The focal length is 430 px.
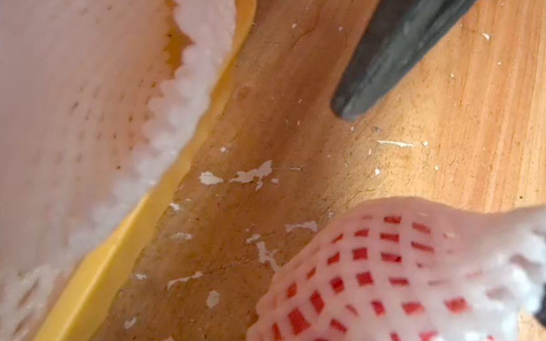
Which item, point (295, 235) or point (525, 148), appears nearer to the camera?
point (295, 235)

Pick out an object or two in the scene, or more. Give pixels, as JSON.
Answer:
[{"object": "white foam mesh net", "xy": [508, 250]}]

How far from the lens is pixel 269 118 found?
9.08 inches

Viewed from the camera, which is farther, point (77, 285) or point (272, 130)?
point (272, 130)

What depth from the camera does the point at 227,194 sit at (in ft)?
0.70

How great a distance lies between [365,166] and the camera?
223 millimetres

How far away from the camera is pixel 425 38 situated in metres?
0.09

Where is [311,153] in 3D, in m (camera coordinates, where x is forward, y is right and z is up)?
(0.224, 0.021, 0.008)

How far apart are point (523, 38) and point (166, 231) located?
25.1cm

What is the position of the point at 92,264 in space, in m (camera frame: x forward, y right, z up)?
(0.134, -0.045, -0.023)

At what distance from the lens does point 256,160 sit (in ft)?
0.72

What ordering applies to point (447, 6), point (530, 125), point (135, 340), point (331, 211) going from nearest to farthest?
point (447, 6)
point (135, 340)
point (331, 211)
point (530, 125)

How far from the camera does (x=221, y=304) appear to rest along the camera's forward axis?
0.20m

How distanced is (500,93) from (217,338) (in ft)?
0.67

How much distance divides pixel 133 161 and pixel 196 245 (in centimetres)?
12.0

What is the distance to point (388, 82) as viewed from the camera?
0.09m

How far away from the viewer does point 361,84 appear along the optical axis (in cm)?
9.2

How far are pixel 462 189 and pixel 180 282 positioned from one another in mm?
144
